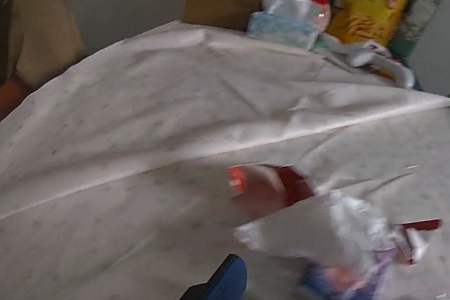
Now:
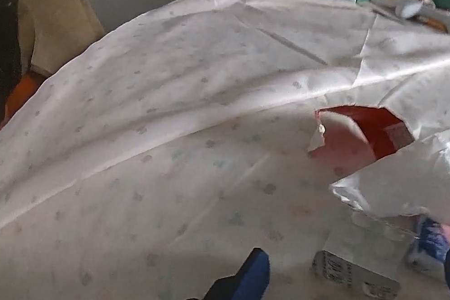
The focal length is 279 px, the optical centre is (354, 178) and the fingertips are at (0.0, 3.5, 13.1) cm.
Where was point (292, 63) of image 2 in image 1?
[233, 113]
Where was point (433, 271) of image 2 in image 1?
out of view
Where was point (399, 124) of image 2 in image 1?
[302, 180]
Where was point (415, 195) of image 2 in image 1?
[302, 241]
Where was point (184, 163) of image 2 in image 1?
[135, 196]
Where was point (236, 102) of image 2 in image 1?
[180, 148]
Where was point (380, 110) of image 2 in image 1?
[286, 169]
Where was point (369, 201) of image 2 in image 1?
[268, 243]
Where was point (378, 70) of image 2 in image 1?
[308, 124]
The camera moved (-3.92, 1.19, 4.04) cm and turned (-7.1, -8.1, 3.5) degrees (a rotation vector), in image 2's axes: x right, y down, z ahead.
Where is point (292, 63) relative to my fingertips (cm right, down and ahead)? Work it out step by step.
In image 1: (233, 113)
Lens distortion: too large to triangulate
Depth by eye: about 25.7 cm
Right of the camera: about -6.3 cm
Down from the camera: about -11.5 cm
From the fingertips = (right, down, depth) - fingertips = (-6.3, -11.5, 25.7) - (0.0, 3.5, 13.1) = (-6.3, -15.0, 12.6) cm
Between the fingers? no
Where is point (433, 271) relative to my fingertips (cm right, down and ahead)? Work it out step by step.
In image 1: out of view, so can't triangulate
Depth by eye: about 13.8 cm
Right of the camera: about 4.1 cm
Down from the camera: about 4.9 cm
From the fingertips = (right, down, depth) - fingertips = (4.1, 4.9, 13.8) - (0.0, 3.5, 13.1) = (4.1, 1.4, 0.7) cm
Between the fingers? maybe
